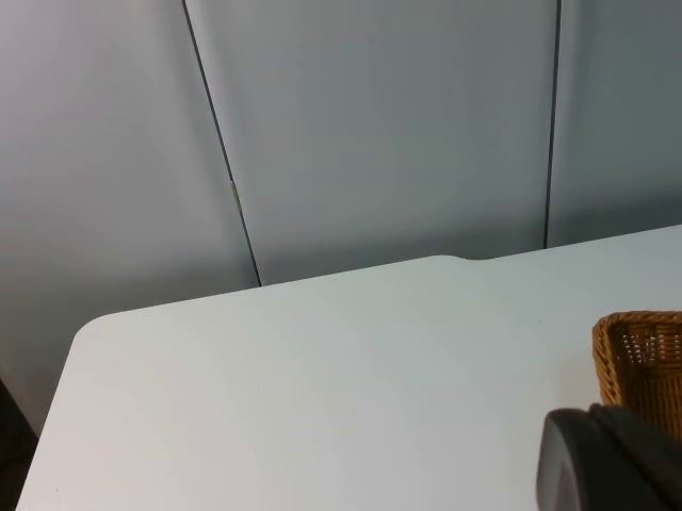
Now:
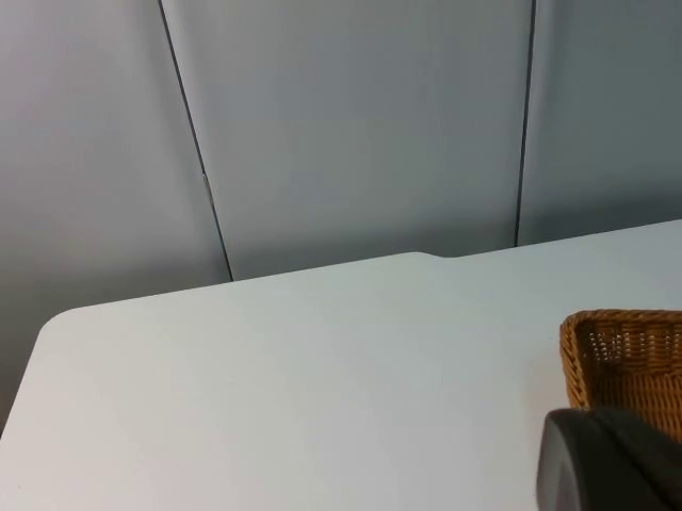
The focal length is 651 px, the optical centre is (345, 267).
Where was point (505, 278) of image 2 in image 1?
[535, 280]
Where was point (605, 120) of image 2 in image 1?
[636, 119]
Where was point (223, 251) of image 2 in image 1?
[251, 256]
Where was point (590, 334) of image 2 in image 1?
[624, 336]
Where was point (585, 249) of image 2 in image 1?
[617, 250]
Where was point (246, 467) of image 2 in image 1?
[277, 471]
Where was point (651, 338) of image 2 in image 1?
out of view
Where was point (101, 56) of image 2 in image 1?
[131, 67]
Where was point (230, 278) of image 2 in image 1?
[258, 282]
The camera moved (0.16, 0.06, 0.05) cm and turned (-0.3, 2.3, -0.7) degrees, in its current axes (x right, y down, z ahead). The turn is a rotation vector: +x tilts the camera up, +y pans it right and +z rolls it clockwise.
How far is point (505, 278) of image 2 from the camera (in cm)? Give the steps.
In image 1: (535, 280)
Lens distortion: small
Corrected for the turn = (535, 280) rotated by (0.3, -2.3, 0.7) degrees = (507, 279)
Shift in x = 507 - 505 = 2 px, too small to triangulate
Estimated depth: about 80.2 cm
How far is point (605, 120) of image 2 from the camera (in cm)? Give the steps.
In image 1: (636, 119)
Lens distortion: small
Corrected for the turn = (636, 119) rotated by (0.3, -2.3, 0.7) degrees = (607, 121)
Shift in x = 607 - 605 = 2 px, too small to triangulate
Estimated depth: about 84.7 cm
